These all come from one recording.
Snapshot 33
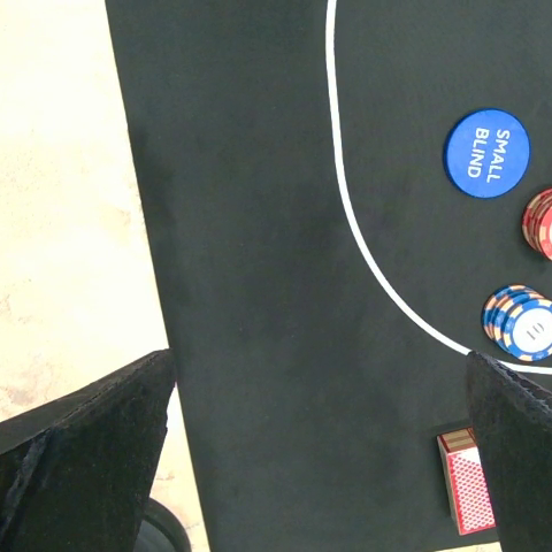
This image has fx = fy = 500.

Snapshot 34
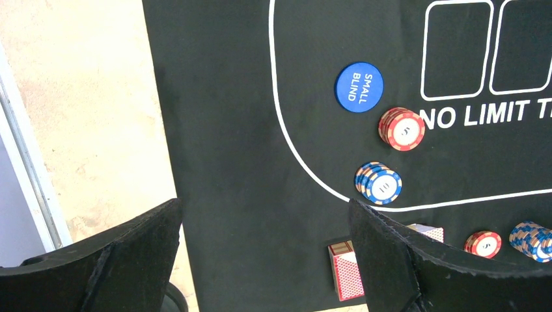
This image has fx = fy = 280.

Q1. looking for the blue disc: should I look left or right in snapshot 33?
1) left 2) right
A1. 2

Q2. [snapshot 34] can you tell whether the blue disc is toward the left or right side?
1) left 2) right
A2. 2

